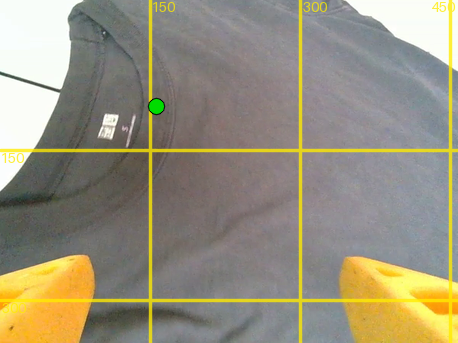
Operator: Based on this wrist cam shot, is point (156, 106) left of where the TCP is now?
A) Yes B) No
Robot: A)
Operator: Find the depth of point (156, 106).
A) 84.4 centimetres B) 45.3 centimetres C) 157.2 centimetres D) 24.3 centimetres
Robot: D)
